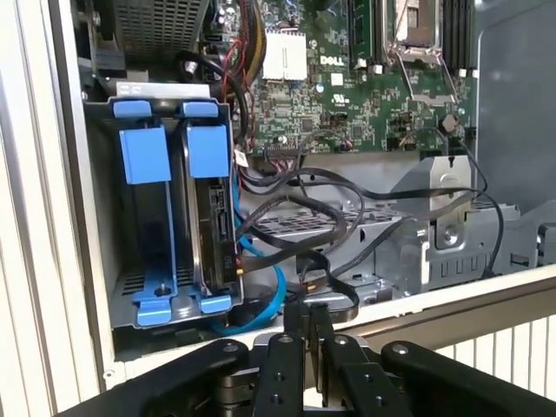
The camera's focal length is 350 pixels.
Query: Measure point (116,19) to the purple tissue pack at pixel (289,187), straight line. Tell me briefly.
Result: This image doesn't seem to have a purple tissue pack in it.
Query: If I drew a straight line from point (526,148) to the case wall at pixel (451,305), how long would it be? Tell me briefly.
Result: ~25.2 centimetres
